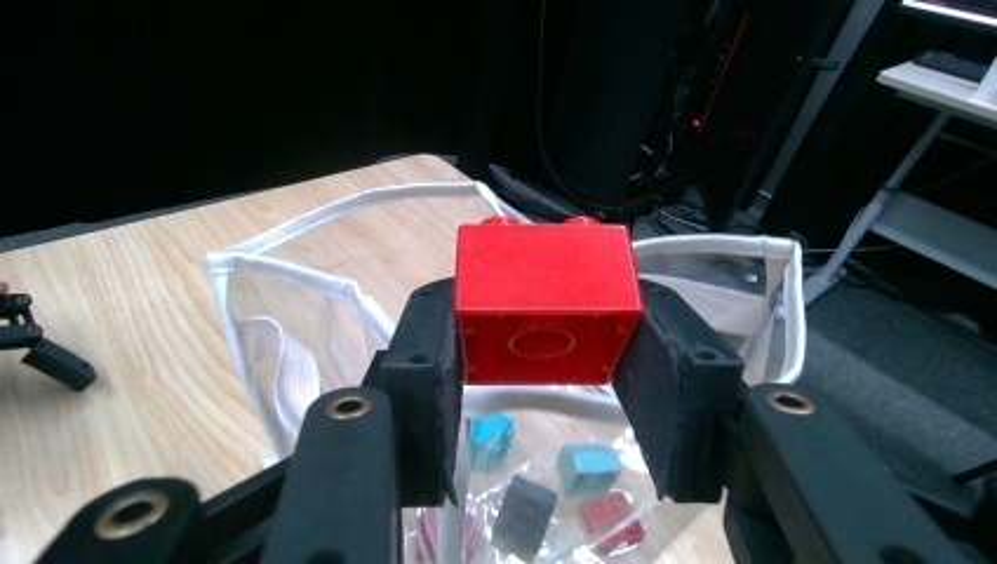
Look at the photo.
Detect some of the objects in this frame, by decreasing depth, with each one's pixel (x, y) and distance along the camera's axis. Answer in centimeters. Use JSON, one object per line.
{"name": "white desk", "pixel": [953, 240], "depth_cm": 156.2}
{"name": "black keyboard", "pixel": [941, 62], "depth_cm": 135.1}
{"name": "light blue toy block", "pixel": [492, 435], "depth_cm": 34.3}
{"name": "light blue toy block", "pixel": [584, 468], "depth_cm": 33.1}
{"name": "clear mesh bag", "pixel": [748, 290], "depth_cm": 28.2}
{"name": "clear mesh bag", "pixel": [306, 304], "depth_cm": 24.7}

